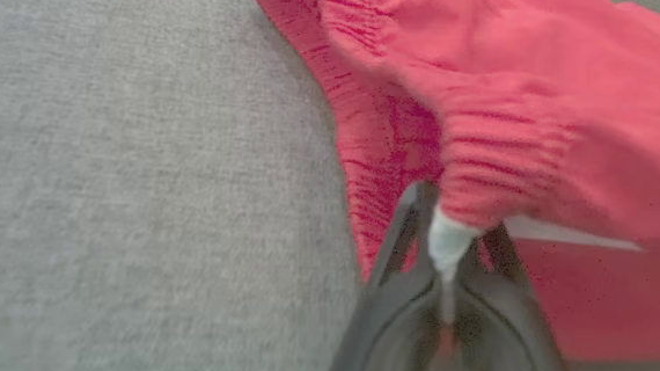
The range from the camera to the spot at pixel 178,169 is 0.159 m.
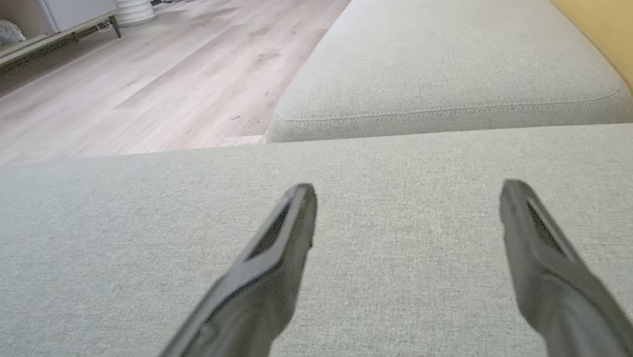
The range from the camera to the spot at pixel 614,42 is 0.689 m.
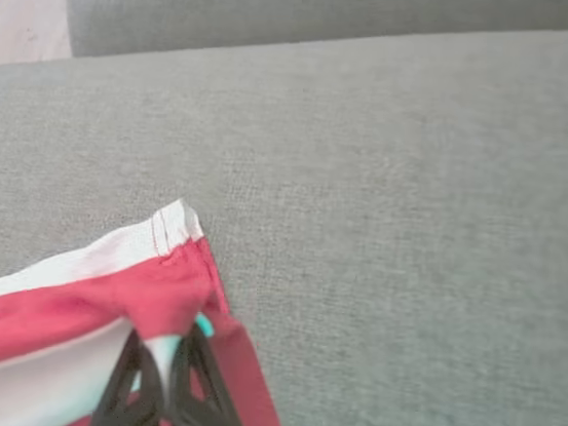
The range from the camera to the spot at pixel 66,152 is 0.261 m.
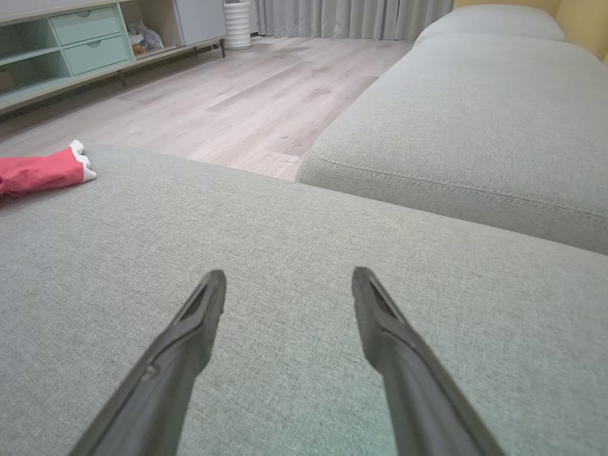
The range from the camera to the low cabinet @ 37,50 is 1.590 m.
